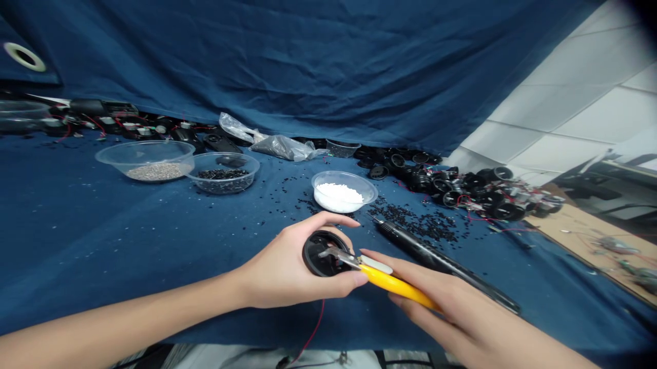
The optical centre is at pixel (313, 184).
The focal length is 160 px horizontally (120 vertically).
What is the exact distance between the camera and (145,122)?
19.20 inches

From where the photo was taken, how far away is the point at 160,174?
1.062 ft

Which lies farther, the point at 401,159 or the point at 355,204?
the point at 401,159

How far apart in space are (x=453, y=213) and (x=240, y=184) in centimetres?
52.6

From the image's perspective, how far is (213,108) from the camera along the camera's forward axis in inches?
21.13

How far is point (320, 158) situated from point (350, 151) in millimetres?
142

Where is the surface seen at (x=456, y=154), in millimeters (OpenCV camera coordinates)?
(582, -164, 667)

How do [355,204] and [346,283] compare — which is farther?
[355,204]

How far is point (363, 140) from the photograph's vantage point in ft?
2.061

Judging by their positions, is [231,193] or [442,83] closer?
[231,193]

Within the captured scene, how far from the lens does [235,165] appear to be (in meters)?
0.430

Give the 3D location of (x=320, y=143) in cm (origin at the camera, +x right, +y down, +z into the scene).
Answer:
(2.6, -21.2, 63.1)

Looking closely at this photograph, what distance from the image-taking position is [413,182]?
18.95 inches

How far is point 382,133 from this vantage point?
24.26 inches

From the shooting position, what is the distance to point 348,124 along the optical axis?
1.965ft

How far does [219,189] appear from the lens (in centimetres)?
32.2

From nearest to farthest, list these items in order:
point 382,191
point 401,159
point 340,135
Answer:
point 382,191 < point 401,159 < point 340,135

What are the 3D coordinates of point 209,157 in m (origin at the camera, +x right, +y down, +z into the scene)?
(-0.268, -0.094, 0.425)

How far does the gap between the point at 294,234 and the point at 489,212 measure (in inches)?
21.71

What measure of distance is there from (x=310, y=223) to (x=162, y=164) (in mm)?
402

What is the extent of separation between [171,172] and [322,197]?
0.316m

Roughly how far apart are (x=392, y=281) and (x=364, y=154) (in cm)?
57.5

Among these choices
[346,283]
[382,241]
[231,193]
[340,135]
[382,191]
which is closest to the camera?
[346,283]
